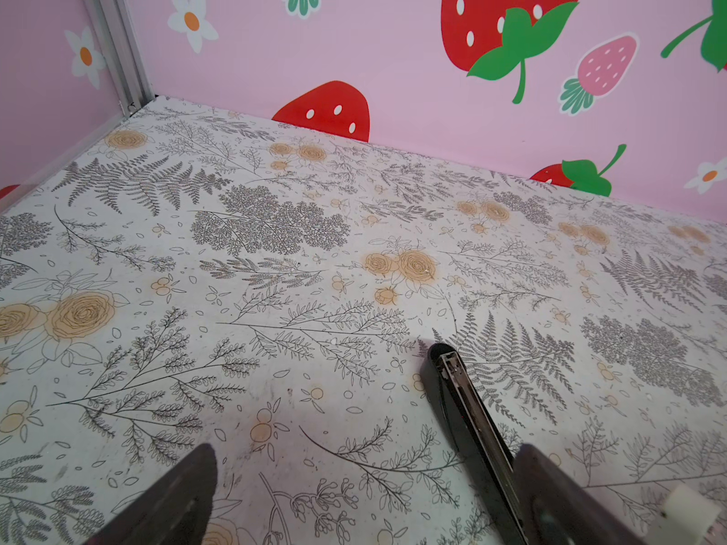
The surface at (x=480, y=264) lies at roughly 13.4 inches from the camera.
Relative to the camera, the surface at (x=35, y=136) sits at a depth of 13.7 inches.
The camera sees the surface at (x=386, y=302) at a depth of 11.1 inches.
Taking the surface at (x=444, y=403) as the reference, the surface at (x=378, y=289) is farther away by 3.1 inches.
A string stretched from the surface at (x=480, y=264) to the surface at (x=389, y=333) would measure 5.8 inches.
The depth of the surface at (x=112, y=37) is 16.4 inches.
